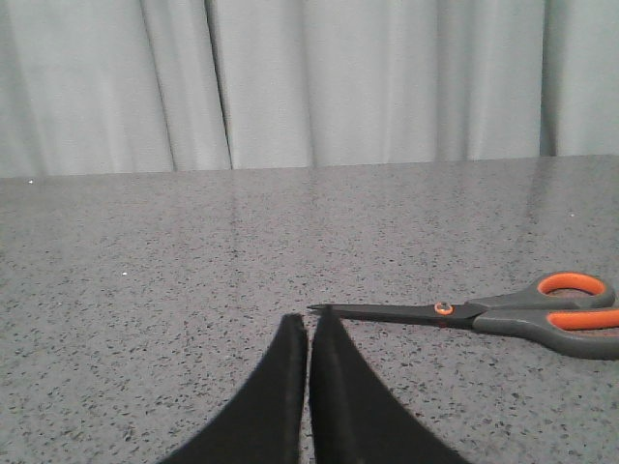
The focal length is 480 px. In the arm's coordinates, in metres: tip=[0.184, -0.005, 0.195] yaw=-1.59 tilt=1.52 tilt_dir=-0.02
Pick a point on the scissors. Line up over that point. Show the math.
Scissors: at (545, 316)
Where the gripper would land: below the picture
Gap right in the picture ≈ 0.135 m
Gap up in the picture ≈ 0.130 m
Picture right, in the arm's axes = (cos(yaw), sin(yaw)) = (cos(-1.59), sin(-1.59)) = (-0.019, -1.000)
Picture up, in the arm's axes = (-sin(yaw), cos(yaw)) = (1.000, -0.019)
Move = gap right · picture right + gap up · picture up = 0.135 · (-0.019, -1.000) + 0.130 · (1.000, -0.019) = (0.127, -0.137) m
New position = tip + move = (0.184, -0.005) + (0.127, -0.137) = (0.311, -0.142) m
Length of the move = √(0.127² + (-0.137)²) = 0.187 m
Lined up before the move (within 0.02 m)? 0.187 ≥ 0.02, so no
